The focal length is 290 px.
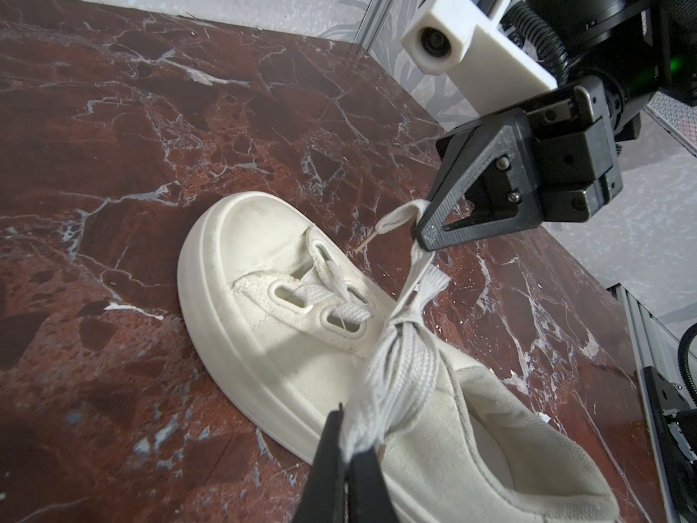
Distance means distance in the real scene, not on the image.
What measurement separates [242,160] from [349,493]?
0.26 m

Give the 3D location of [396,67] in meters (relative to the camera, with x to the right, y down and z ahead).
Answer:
(0.109, -0.415, 0.670)

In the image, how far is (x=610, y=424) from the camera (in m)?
0.32

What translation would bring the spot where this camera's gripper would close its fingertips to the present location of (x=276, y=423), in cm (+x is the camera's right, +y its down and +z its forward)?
(-3.4, 2.5, 5.2)

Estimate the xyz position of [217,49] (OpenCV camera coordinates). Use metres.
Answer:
(-0.153, -0.232, 0.341)

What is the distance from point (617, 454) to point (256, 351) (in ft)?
1.25

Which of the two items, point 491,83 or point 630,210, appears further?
point 630,210

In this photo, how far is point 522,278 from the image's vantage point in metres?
0.41

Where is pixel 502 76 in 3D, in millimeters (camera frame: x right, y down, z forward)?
(91, -102, 173)

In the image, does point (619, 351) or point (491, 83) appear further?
point (619, 351)

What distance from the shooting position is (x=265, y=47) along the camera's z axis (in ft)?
1.31

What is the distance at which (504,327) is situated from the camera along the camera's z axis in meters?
0.32

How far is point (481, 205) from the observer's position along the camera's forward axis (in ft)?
0.67

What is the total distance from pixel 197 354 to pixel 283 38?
18.07 inches

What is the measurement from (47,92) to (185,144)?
8.8cm

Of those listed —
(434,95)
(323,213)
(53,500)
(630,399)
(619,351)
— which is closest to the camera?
(53,500)

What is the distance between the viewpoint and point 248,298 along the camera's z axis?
14.7 centimetres

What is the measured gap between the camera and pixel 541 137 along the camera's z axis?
0.571 ft

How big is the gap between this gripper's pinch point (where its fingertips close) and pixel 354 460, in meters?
0.02

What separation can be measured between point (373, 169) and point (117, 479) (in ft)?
1.10

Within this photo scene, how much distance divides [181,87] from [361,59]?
0.41m

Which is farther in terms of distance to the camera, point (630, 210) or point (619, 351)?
point (630, 210)

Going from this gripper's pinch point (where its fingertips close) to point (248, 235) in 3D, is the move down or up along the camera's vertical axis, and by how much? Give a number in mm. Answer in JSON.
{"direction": "up", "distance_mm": 64}

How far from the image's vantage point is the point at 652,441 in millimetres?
342

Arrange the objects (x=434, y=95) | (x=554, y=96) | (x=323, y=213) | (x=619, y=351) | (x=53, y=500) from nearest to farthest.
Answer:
(x=53, y=500), (x=554, y=96), (x=323, y=213), (x=619, y=351), (x=434, y=95)

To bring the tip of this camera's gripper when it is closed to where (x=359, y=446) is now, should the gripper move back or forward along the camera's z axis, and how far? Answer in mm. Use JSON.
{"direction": "back", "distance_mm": 18}

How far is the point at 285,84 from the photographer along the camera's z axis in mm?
373
